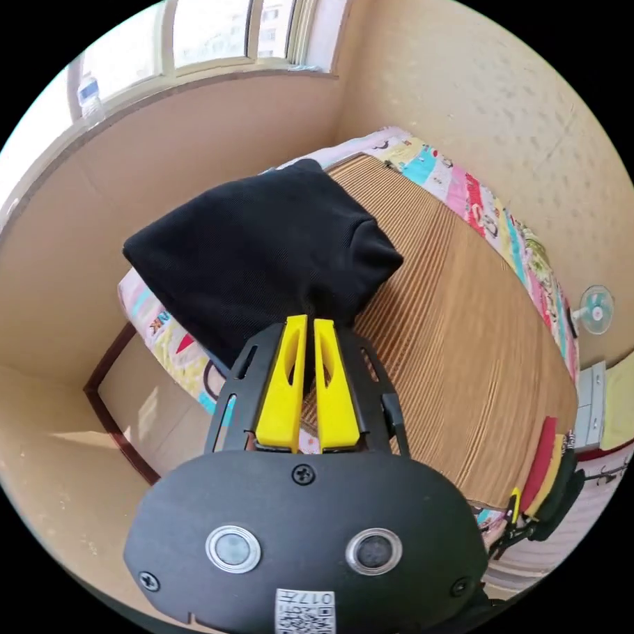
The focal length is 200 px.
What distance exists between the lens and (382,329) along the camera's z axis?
356 millimetres

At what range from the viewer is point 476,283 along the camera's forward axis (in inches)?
18.29

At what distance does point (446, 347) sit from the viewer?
370mm

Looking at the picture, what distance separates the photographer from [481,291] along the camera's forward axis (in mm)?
458

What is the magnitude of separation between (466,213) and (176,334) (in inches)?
41.15

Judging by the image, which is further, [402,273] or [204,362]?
[402,273]

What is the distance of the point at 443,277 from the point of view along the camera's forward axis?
438 millimetres

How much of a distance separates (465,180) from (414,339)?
118.4 cm

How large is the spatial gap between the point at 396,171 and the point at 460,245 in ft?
1.218

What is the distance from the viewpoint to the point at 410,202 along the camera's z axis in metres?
0.530

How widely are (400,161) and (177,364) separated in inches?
40.88

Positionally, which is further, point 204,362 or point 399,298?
point 399,298

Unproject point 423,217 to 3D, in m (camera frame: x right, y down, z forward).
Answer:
(0.332, -0.309, 0.515)

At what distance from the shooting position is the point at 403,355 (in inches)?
13.61

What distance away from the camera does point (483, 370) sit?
1.206 feet

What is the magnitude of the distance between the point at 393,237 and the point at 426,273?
0.117 m

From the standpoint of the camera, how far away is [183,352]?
28.6cm

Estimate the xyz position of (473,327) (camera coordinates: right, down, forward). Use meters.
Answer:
(0.395, 0.025, 0.404)

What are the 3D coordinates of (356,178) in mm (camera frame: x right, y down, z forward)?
(124, -433, 520)

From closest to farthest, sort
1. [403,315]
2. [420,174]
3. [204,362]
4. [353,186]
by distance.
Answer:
[204,362]
[403,315]
[353,186]
[420,174]

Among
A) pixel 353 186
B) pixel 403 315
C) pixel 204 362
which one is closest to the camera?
pixel 204 362

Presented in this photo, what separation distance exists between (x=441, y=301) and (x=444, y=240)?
0.233m

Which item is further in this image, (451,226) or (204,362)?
(451,226)
